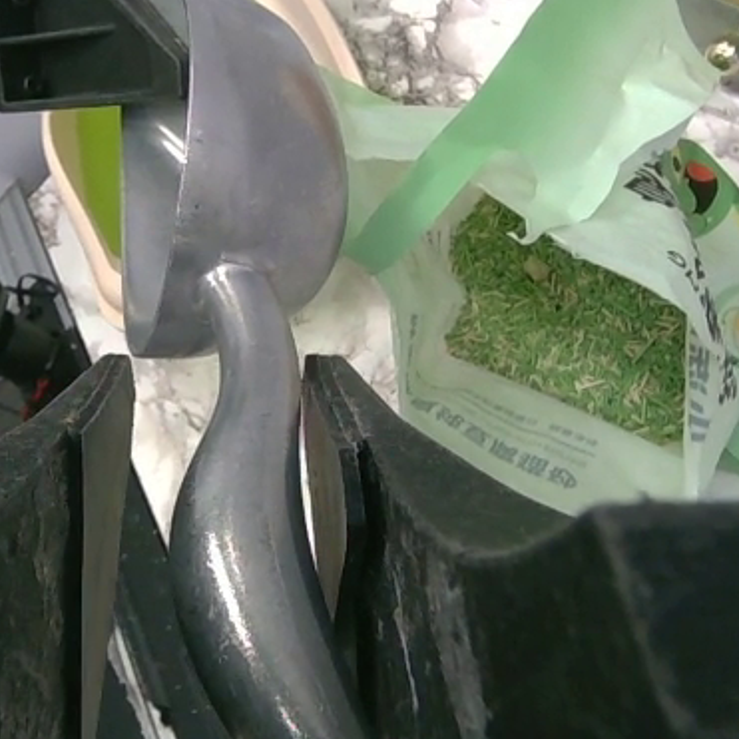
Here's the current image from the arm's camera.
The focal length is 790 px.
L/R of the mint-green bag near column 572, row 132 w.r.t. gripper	Right.
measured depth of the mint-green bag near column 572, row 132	28.2 centimeters.
